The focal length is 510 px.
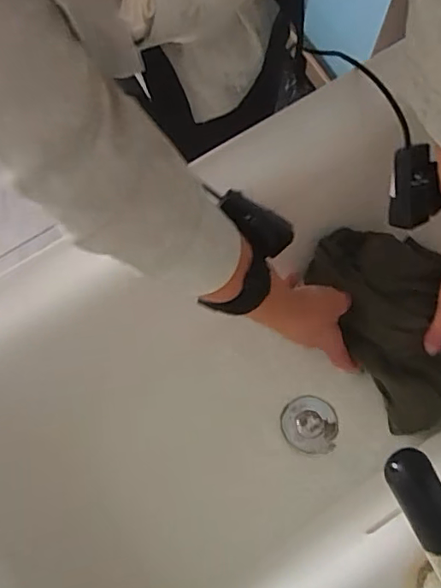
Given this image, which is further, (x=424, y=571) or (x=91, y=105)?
(x=424, y=571)

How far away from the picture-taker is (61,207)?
0.29m

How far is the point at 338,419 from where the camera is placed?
55.9 centimetres

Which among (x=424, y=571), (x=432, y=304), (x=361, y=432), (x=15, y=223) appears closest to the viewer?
(x=424, y=571)

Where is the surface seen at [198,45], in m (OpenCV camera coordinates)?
(-0.019, -0.221, 0.477)

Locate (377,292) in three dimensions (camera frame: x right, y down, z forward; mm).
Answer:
(161, 1, 518)

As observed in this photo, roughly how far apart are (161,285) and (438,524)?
15.02 inches

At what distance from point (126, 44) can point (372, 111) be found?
30.6 cm

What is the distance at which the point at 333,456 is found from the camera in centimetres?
55.0

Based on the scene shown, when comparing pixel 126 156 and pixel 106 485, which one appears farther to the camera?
pixel 106 485

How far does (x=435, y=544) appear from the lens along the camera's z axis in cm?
28.9

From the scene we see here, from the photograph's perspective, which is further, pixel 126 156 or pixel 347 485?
pixel 347 485

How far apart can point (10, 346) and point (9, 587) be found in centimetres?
21.5

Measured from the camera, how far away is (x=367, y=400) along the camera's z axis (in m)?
0.56

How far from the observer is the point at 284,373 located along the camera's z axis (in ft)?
1.89

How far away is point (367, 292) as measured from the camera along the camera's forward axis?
0.52m

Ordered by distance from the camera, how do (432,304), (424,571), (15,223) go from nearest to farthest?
1. (424,571)
2. (432,304)
3. (15,223)

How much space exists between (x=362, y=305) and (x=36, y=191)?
35.2 cm

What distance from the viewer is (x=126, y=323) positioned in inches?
22.19

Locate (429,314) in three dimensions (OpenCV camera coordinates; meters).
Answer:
(0.208, 0.022, 0.499)

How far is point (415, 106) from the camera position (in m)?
0.41

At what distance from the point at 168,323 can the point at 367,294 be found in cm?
22.1

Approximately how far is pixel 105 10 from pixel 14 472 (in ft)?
1.27
